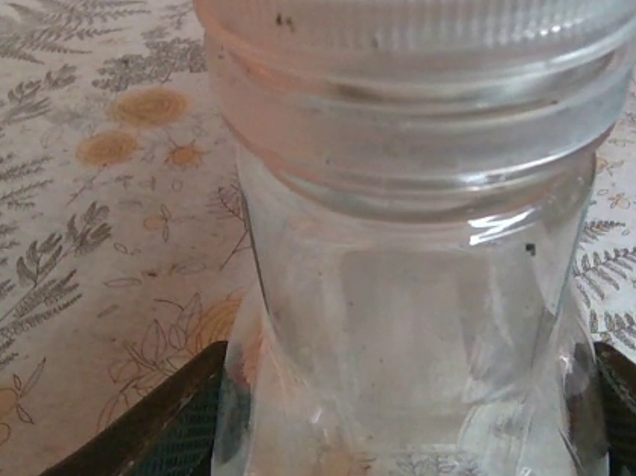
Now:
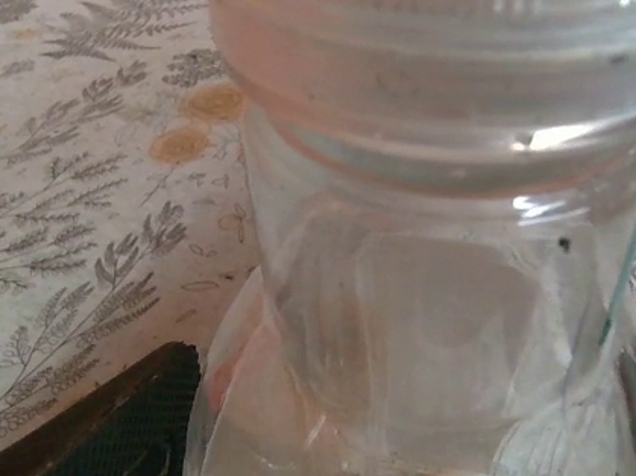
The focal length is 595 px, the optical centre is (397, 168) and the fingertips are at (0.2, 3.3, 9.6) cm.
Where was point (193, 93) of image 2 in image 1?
[123, 97]
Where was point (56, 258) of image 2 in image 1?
out of view
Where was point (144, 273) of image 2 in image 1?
[67, 271]
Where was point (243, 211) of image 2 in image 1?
[169, 212]
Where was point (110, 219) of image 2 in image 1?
[33, 218]
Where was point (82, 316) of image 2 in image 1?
[2, 312]
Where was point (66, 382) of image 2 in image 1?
out of view
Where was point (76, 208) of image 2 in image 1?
out of view
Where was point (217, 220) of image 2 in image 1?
[143, 220]
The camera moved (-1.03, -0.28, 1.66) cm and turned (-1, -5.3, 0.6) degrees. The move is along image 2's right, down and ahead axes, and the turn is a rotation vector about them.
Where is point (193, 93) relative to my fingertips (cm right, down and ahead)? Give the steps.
Match in image 1: (123, 97)
Lens distortion: small
Corrected for the turn = (123, 97) rotated by (1, 5.3, -0.6) degrees = (186, 92)
Parallax in x = 186 - 193 = -7 px, too small to triangulate
Estimated depth ≈ 32.4 cm
Right of the camera = (x - centre x) * depth / focal length = (193 - 397) * 32.4 / 595 = -11.1 cm
Down from the camera = (y - centre y) * depth / focal length = (93 - 168) * 32.4 / 595 = -4.1 cm
From the fingertips = (right, down, depth) - fingertips = (-11.1, -4.1, 32.4) - (0.2, 3.3, 9.6) = (-11.3, -7.4, 22.8) cm
Would closing now pinch that exact spot? no
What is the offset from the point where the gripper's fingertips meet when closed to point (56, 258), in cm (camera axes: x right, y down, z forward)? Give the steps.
Match in image 1: out of view, so can't triangulate
Estimated depth ≈ 22.4 cm
Right of the camera ≈ -13.0 cm
Down from the camera ≈ 3.4 cm
From the fingertips = (right, down, depth) - fingertips = (-13.0, 3.4, 22.4) - (0.2, 3.3, 9.6) = (-13.2, 0.1, 12.8) cm
Would closing now pinch that exact spot? no
